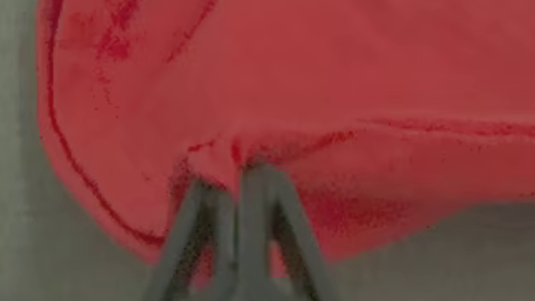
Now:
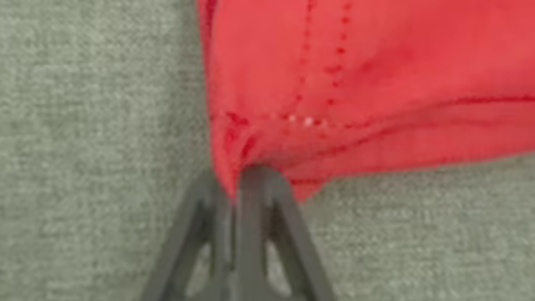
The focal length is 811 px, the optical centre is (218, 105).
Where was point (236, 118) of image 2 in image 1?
moved
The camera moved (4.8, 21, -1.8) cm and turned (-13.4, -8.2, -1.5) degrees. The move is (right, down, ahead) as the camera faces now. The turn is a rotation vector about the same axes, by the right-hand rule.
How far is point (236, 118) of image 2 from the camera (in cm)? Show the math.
Match in image 1: it moved, so can't triangulate
Estimated depth ~ 11.0 cm
